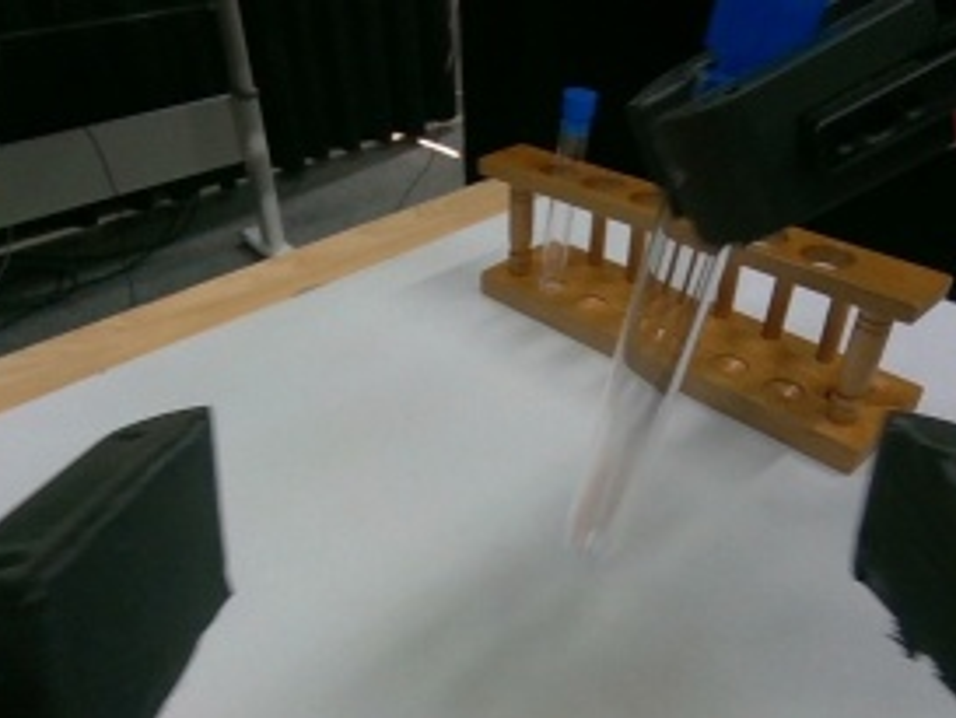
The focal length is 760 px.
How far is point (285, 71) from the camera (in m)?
2.191
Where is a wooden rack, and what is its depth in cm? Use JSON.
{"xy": [807, 390], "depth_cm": 36.3}
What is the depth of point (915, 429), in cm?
8.5
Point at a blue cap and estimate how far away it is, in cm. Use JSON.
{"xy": [761, 33], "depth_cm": 11.4}
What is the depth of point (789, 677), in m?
0.259
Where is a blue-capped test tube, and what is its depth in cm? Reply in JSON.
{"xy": [579, 99], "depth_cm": 37.8}
